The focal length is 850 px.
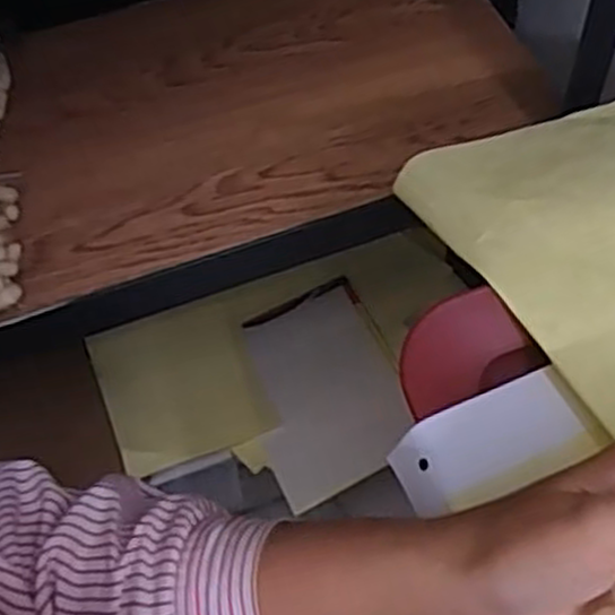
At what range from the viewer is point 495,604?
28.4cm

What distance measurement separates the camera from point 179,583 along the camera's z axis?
353 mm

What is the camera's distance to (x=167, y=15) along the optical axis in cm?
77.9

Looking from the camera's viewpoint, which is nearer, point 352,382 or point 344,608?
point 344,608

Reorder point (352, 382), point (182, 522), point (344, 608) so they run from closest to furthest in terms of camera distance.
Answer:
point (344, 608)
point (182, 522)
point (352, 382)

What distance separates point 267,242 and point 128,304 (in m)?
0.115

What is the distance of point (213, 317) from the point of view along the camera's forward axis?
1.022 m

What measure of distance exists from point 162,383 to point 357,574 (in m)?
0.694

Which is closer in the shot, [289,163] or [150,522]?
[150,522]

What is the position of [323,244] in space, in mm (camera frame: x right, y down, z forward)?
(13, -51, 678)

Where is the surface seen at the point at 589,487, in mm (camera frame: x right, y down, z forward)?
(92, 58, 283)

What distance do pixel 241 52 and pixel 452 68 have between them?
0.621 feet

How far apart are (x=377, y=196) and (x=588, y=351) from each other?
0.311 m

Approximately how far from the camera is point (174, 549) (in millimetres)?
359

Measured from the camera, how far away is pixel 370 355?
99.8cm

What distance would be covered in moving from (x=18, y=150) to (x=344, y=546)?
50.2 centimetres

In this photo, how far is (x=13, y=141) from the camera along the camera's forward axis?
700 millimetres

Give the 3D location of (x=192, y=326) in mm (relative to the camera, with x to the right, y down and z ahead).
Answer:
(-134, 20, 1019)

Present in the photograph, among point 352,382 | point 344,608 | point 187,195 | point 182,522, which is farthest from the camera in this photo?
point 352,382

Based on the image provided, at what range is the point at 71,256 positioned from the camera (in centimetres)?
64.3

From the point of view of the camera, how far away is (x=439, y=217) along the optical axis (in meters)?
0.432

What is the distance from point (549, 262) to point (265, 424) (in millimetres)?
616

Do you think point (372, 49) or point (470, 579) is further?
point (372, 49)
